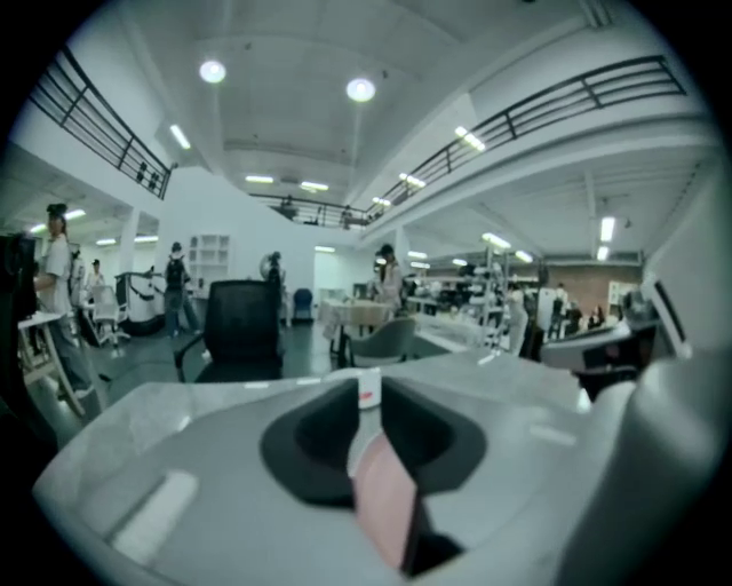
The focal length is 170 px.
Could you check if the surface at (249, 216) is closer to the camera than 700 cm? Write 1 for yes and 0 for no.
1
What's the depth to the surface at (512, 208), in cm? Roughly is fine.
~254 cm
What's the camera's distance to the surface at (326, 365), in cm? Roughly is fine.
~207 cm
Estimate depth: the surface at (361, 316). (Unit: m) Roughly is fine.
~1.82 m
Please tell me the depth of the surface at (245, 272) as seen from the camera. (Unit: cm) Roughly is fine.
~321 cm
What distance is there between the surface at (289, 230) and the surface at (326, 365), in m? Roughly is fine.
~3.15 m
